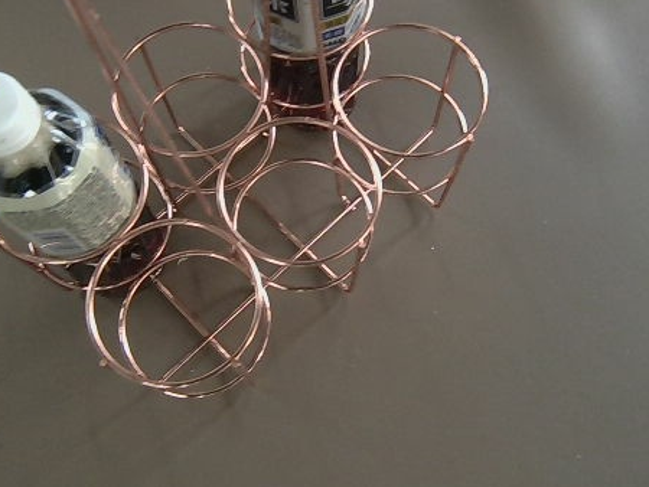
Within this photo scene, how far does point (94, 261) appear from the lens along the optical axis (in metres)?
0.356

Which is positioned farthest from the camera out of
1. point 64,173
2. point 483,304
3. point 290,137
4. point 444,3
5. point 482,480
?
point 444,3

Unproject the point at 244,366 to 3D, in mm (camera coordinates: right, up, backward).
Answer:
(-52, -80, -438)

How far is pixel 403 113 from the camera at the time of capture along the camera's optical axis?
19.47 inches

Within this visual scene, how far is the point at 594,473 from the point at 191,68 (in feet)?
1.296

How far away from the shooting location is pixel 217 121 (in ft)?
1.615

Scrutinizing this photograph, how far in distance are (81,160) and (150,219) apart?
3.52 inches

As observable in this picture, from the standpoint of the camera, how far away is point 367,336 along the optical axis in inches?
17.51

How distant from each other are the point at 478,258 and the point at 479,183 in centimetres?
5.6

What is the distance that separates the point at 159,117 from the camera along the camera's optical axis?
494 mm

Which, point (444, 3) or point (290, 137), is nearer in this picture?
point (290, 137)

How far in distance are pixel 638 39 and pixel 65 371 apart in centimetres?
48.4

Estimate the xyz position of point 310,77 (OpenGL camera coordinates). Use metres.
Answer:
(-0.008, 0.100, -0.401)

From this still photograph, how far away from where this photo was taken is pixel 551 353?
1.453 feet

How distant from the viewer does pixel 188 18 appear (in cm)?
51.7

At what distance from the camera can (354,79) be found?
43.0 cm

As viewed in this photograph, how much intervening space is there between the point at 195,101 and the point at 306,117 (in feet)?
0.325

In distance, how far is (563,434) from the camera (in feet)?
1.403

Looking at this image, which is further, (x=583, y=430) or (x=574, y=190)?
(x=574, y=190)

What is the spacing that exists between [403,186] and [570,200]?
0.392 ft

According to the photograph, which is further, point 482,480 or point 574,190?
point 574,190

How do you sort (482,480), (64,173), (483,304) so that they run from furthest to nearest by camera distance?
1. (483,304)
2. (482,480)
3. (64,173)

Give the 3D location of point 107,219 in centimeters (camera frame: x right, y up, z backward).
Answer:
(-10.7, 1.2, -33.0)
